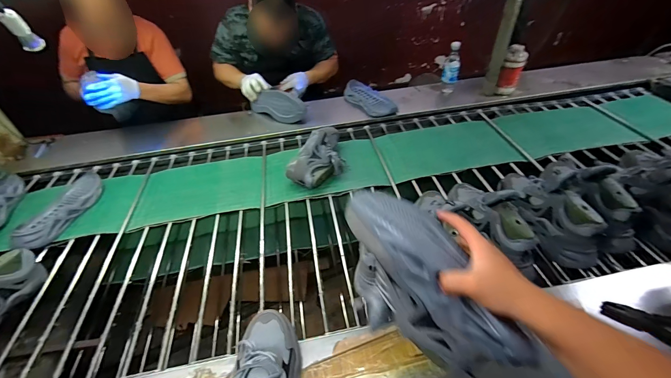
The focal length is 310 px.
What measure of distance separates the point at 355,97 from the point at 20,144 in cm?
133.8

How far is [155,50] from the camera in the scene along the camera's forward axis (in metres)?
1.373

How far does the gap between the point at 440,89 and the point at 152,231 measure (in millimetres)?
1300

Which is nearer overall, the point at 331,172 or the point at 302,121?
the point at 331,172

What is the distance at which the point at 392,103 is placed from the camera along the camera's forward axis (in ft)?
4.313

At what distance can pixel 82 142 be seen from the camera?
4.368 ft

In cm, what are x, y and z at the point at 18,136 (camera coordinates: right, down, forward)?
(-123.7, -20.3, 122.4)

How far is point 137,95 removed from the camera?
1.253m

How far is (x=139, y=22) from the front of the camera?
1360 mm

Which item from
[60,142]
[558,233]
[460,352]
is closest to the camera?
[460,352]

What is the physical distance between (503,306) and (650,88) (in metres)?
1.775

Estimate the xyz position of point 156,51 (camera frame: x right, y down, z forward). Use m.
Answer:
(-0.784, -0.601, 1.375)

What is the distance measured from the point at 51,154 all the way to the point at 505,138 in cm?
180.9

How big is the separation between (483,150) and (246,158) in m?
0.895

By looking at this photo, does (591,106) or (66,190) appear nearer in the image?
(66,190)

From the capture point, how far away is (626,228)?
2.500 ft

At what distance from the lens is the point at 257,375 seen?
43.9 cm

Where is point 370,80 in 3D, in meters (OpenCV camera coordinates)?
(0.311, -0.964, 2.777)

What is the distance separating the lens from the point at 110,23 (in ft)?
4.357

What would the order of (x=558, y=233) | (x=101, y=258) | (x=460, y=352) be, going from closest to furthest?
(x=460, y=352) < (x=558, y=233) < (x=101, y=258)

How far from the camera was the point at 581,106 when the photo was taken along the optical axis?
1.366 meters

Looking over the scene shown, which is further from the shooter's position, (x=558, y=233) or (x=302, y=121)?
(x=302, y=121)

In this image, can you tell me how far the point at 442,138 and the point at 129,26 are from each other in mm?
1439
